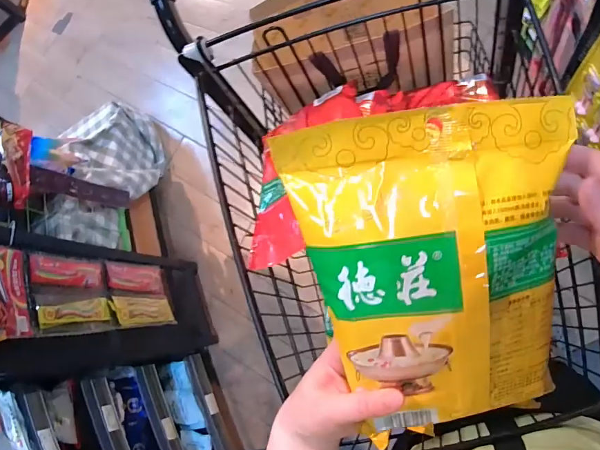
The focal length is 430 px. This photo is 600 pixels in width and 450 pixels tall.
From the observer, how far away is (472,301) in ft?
0.74

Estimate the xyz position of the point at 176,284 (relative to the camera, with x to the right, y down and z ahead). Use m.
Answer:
(-0.455, 0.216, 1.503)

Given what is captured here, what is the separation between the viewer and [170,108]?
1.78 meters

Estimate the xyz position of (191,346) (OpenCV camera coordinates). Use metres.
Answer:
(-0.390, 0.419, 1.417)

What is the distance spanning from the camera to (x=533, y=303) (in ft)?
0.77

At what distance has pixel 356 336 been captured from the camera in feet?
0.86

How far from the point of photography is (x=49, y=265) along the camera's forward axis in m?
0.88

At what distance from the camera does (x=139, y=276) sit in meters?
1.20

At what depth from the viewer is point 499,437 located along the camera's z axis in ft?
1.28

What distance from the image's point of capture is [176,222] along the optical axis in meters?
1.66

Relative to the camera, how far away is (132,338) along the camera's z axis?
4.063 ft

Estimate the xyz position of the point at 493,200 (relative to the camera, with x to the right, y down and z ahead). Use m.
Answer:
(0.104, -0.013, 0.212)

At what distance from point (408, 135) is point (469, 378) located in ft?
0.55

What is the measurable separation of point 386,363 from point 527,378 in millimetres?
109

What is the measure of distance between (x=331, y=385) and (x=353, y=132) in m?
0.18
